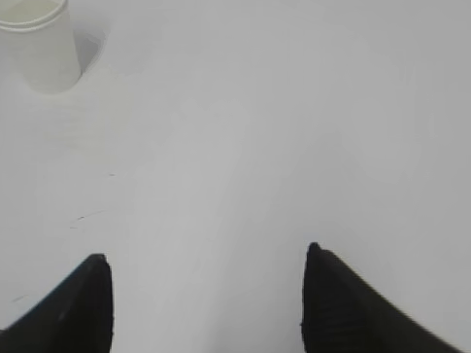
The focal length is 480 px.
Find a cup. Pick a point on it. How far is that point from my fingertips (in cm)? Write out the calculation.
Where the fingertips would meet: pixel (207, 283), depth ≈ 12.1 cm
Cup: pixel (31, 30), depth ≈ 40.1 cm
Forward = object depth - fingertip depth = 40.1 - 12.1 = 28.0 cm
Right of the fingertips ≈ -15.0 cm
Down from the fingertips ≈ -15.3 cm
Distance = √(forward² + right² + down²) = √(28.0² + (-15.0)² + (-15.3)²) = 35.3 cm
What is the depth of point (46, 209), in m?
0.41
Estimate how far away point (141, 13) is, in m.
0.56
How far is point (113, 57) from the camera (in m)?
0.52
